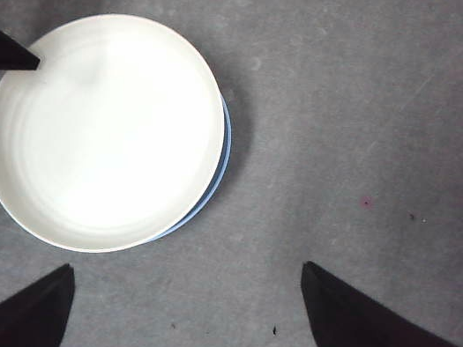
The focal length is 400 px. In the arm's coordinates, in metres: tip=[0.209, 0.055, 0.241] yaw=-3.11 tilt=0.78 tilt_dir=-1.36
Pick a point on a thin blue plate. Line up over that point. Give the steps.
Thin blue plate: pixel (220, 169)
Spot straight below the gripper: (231, 319)
Gap right in the picture ≈ -0.004 m
Gap up in the picture ≈ 0.122 m
Picture right, in the arm's axes = (cos(yaw), sin(yaw)) = (cos(-3.11), sin(-3.11)) = (-1.000, -0.032)
Picture up, in the arm's axes = (-sin(yaw), cos(yaw)) = (0.032, -1.000)
Move = gap right × picture right + gap up × picture up = -0.004 × (-1.000, -0.032) + 0.122 × (0.032, -1.000) = (0.008, -0.122) m
Goal = tip + move = (0.209, 0.055) + (0.008, -0.122) = (0.217, -0.067) m
Length of the move = √(0.008² + (-0.122)²) = 0.122 m
Lined up to begin with (within 0.02 m)? 0.122 ≥ 0.02, so no
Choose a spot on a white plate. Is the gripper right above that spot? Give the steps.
White plate: pixel (106, 134)
Spot straight below the gripper: (231, 319)
Gap right in the picture ≈ -0.110 m
Gap up in the picture ≈ 0.161 m
Picture right, in the arm's axes = (cos(yaw), sin(yaw)) = (cos(-3.11), sin(-3.11)) = (-1.000, -0.032)
Picture up, in the arm's axes = (-sin(yaw), cos(yaw)) = (0.032, -1.000)
Move = gap right × picture right + gap up × picture up = -0.110 × (-1.000, -0.032) + 0.161 × (0.032, -1.000) = (0.115, -0.157) m
Goal = tip + move = (0.209, 0.055) + (0.115, -0.157) = (0.324, -0.102) m
Length of the move = √(0.115² + (-0.157)²) = 0.195 m
Lined up (within 0.02 m)? 0.195 ≥ 0.02, so no
